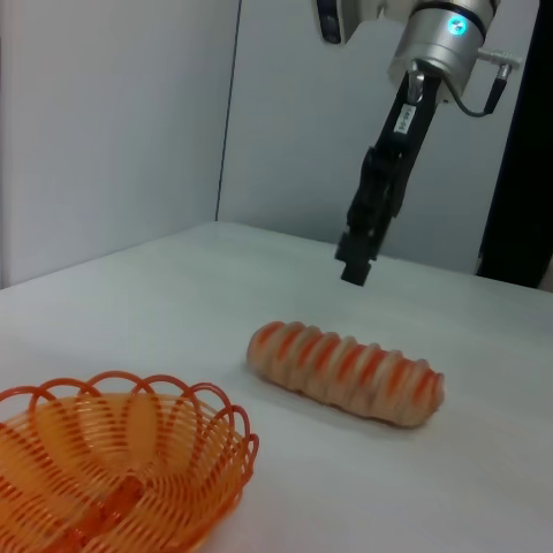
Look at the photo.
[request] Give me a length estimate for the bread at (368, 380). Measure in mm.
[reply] 143
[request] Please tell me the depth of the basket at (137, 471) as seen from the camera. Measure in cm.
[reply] 39.4
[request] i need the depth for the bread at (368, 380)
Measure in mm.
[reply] 482
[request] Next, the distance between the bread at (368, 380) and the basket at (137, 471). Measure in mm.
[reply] 174
